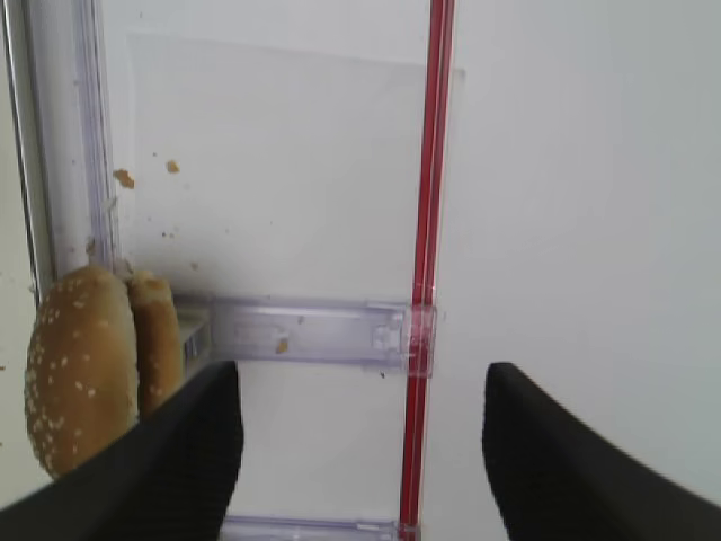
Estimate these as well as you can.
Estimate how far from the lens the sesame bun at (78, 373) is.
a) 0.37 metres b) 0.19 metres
b)

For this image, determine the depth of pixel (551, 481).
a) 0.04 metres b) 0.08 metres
b)

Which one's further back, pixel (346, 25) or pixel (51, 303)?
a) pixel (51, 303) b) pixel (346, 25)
b)

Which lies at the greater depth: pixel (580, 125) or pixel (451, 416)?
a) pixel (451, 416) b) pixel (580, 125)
a)

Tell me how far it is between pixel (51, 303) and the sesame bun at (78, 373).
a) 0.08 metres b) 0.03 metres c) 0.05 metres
b)

